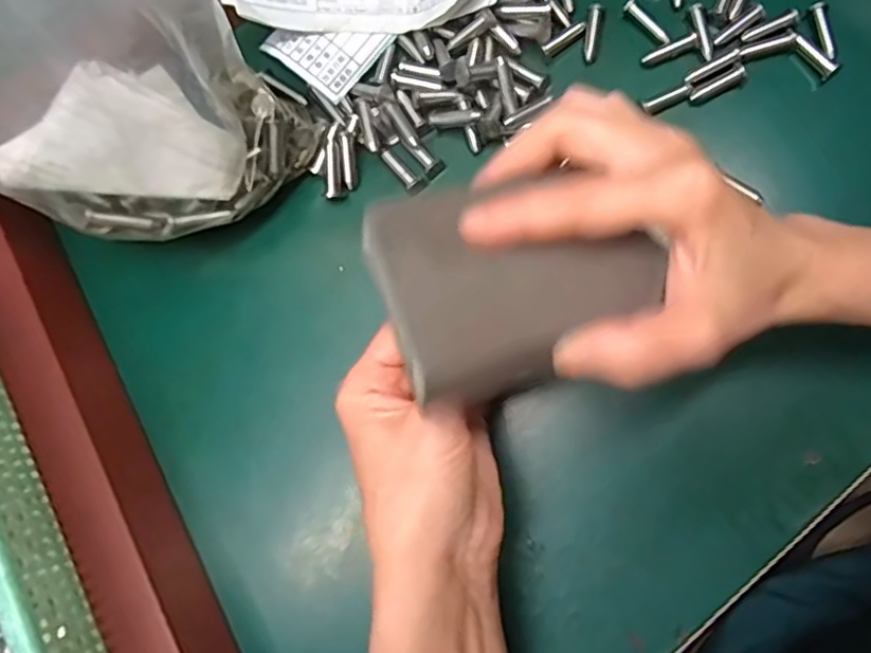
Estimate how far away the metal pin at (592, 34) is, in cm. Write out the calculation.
Endpoints: (596, 3), (588, 65)
True size ≈ 3.4 cm
Size in pixels = √((596 - 588)² + (65 - 3)²) = 63 px
Focal length ≈ 640 px
Distance from the camera = focal length · true size / size in pixels = 640 · 3.4 / 63 = 34.5 cm
